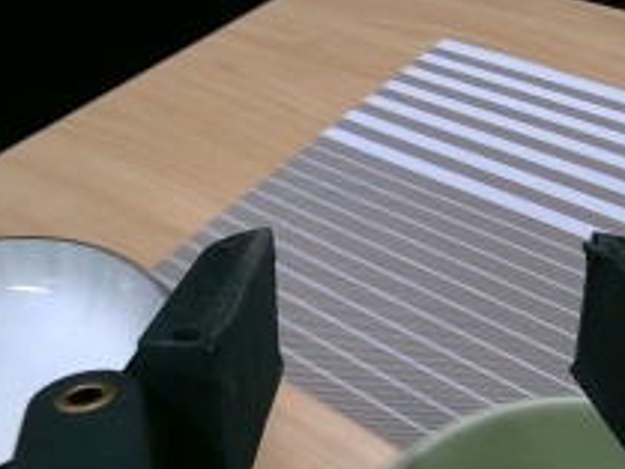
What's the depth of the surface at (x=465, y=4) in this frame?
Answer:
Its depth is about 526 mm.
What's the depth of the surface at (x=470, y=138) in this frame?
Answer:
Its depth is about 390 mm.
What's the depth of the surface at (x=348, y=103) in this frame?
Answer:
Its depth is about 429 mm.
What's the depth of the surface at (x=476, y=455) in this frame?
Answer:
Its depth is about 160 mm.
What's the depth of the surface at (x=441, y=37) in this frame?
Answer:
Its depth is about 487 mm.
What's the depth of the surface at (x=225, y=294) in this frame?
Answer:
Its depth is about 85 mm.
